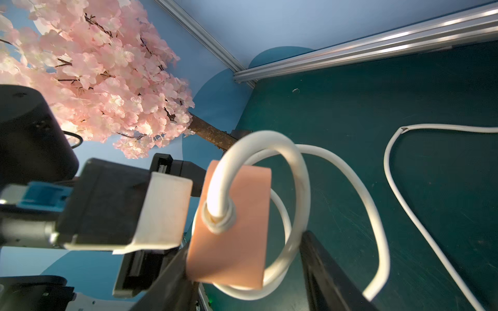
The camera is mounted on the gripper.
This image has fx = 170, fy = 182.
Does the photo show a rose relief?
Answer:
No
